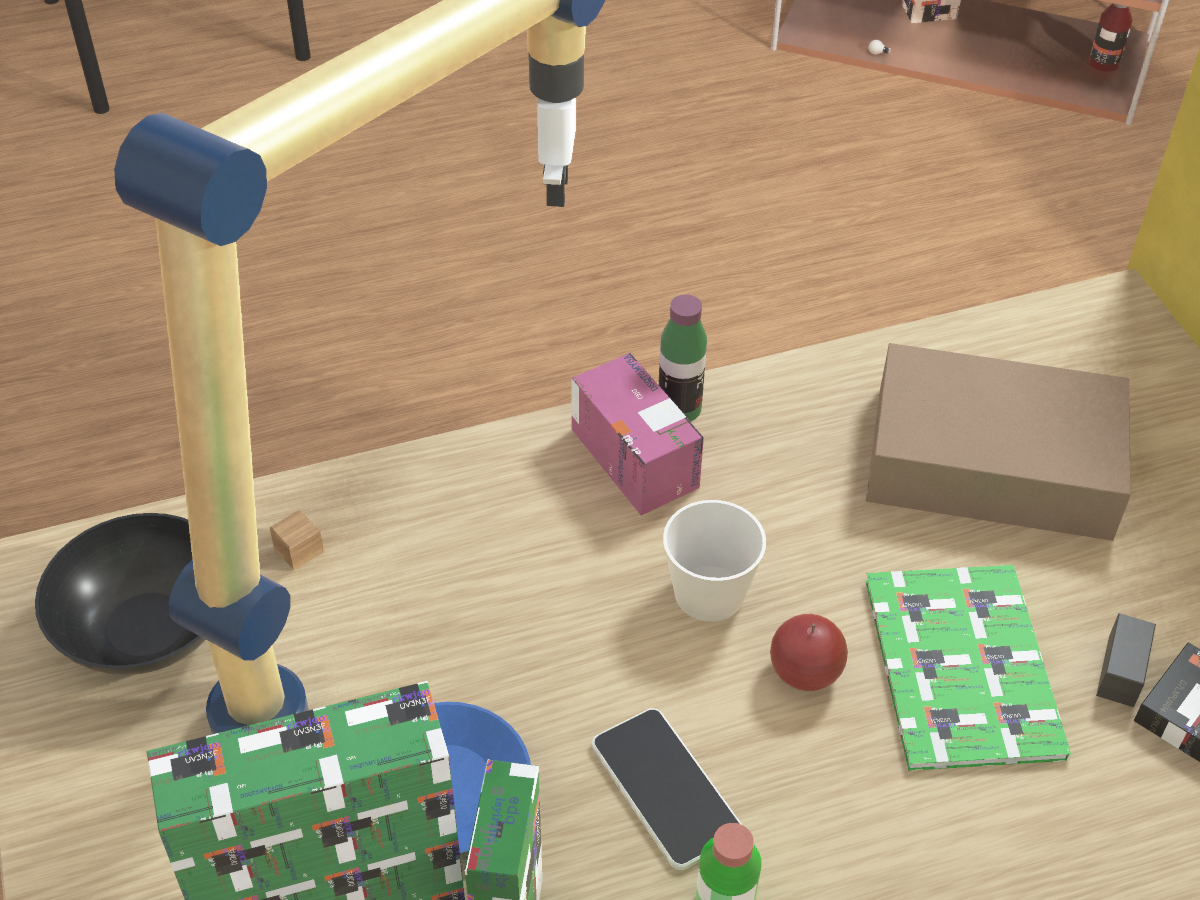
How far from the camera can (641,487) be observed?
1555 millimetres

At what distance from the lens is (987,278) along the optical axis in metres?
2.719

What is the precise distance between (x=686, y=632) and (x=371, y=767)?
0.474 metres

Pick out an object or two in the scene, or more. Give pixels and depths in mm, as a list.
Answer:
- box (506, 835): 1164 mm

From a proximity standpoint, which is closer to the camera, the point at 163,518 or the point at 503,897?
the point at 503,897

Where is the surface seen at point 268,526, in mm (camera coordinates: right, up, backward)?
(-313, -72, -1572)

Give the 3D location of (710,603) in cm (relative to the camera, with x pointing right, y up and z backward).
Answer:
(9.8, -13.6, -147.3)

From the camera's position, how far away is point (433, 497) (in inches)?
62.91

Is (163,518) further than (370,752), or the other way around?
(163,518)

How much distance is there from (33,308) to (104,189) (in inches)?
11.80

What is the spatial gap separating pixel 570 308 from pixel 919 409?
1148 mm

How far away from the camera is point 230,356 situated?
112.0cm

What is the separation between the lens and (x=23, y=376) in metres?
2.552

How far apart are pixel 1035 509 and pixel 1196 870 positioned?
0.363m

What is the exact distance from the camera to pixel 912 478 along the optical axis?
1.561 metres

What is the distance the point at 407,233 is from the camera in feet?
9.119

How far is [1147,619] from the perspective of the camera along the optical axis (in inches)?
59.45

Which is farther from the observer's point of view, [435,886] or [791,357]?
[791,357]
